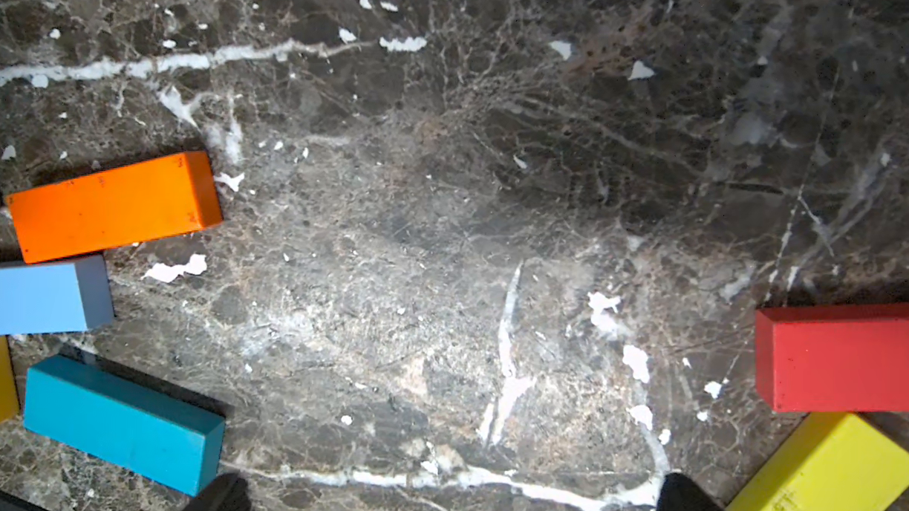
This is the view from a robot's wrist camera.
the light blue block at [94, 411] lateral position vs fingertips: 15.7 cm to the left
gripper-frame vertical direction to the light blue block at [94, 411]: down
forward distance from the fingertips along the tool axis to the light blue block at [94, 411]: 9.6 cm
